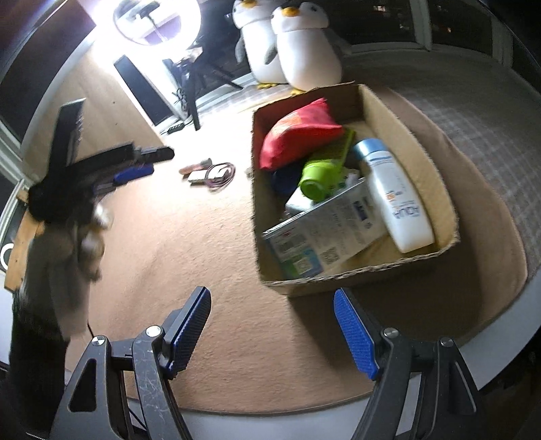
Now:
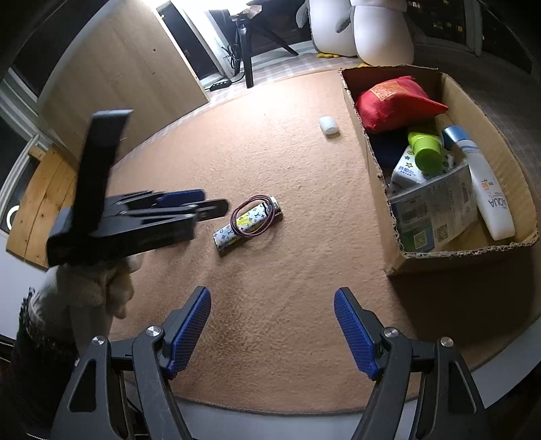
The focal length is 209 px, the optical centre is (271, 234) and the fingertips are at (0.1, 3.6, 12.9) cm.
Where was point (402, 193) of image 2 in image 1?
[276, 228]
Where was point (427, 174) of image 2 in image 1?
[316, 201]
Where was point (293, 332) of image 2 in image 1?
[217, 345]
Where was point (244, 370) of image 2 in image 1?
[188, 376]
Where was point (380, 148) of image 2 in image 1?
[282, 181]
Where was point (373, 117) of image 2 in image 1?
[269, 156]
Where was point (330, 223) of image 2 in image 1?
[242, 255]
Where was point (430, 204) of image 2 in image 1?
[308, 232]
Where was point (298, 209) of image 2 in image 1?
[219, 245]
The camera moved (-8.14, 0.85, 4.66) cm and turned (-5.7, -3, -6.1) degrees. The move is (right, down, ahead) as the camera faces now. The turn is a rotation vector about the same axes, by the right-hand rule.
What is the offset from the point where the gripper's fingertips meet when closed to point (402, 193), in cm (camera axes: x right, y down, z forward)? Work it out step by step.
Match in image 1: (276, 228)
Lens distortion: too large to triangulate
Estimated depth ~ 12.9 cm
Right of the camera ~ 9.6 cm
Down from the camera ~ -3.0 cm
Offset = (right, down, depth) - fingertips = (9.6, -3.0, 12.9) - (0.1, 3.6, 12.9) = (9.5, -6.6, 0.0) cm
Would closing now pinch that exact spot? no
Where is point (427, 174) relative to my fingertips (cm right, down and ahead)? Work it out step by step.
Match in image 1: (316, 201)
Lens distortion: too large to triangulate
Estimated depth ~ 14.2 cm
Right of the camera ~ 13.9 cm
Down from the camera ~ -5.4 cm
Offset = (right, down, depth) - fingertips = (13.9, -5.4, 14.2) - (0.1, 3.6, 12.9) = (13.8, -9.0, 1.3) cm
Would closing now pinch that exact spot? no
